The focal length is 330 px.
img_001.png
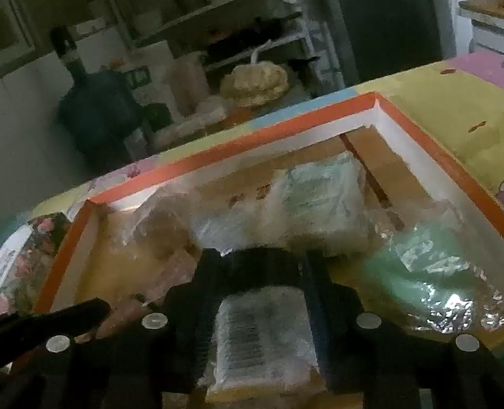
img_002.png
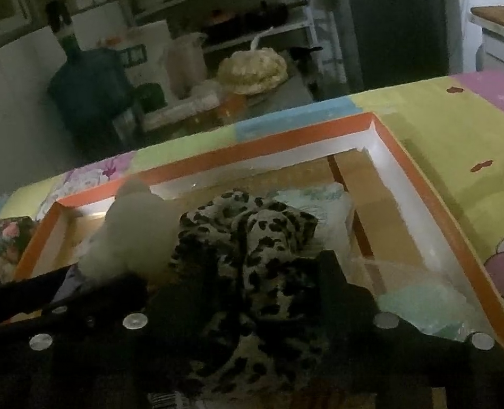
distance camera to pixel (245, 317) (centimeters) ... 10.4
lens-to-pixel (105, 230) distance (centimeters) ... 16.1
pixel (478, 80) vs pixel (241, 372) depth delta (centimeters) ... 19.7
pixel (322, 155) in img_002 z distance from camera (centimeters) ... 25.2
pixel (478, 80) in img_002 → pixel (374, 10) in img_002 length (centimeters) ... 148.2
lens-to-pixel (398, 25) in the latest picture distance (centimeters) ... 147.5
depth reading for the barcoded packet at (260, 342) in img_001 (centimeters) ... 11.8
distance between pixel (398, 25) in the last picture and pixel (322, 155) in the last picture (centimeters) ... 171.0
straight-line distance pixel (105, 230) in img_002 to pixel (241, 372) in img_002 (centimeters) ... 10.8
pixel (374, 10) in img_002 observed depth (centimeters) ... 141.7
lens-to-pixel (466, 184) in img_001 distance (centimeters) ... 15.2
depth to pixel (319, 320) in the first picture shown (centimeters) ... 8.4
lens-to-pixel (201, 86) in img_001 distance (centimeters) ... 140.0
